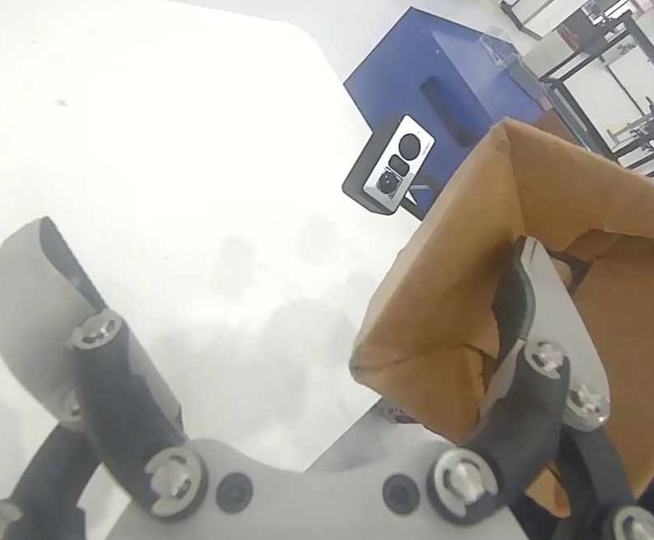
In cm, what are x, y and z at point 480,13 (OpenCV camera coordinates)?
(192.0, -316.9, 448.3)

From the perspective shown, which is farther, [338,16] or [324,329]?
[338,16]

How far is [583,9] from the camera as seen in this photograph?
5098 mm

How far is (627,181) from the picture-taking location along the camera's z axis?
0.370 ft

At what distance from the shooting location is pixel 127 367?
0.08 m

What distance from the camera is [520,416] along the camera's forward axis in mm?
76

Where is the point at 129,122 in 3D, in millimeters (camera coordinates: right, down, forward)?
(-212, -156, 396)

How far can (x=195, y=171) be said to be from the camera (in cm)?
42.5

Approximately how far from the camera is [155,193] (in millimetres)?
385

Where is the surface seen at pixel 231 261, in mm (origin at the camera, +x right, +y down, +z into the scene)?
(-99, -9, 410)

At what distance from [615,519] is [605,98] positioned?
607.7 centimetres

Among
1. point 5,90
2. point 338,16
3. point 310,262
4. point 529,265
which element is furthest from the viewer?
point 338,16

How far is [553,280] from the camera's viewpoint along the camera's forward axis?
0.353 ft

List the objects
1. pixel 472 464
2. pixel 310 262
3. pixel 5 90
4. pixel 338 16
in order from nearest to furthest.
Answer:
pixel 472 464
pixel 5 90
pixel 310 262
pixel 338 16

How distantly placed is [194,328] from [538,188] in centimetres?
31.1

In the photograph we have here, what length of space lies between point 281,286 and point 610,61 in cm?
583.3

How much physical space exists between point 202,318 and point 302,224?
18.1 cm

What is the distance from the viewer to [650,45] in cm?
127.1

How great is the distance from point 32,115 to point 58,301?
365mm

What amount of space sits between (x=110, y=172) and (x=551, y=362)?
396mm

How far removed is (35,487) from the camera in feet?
0.26

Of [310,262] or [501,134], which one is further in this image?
[310,262]
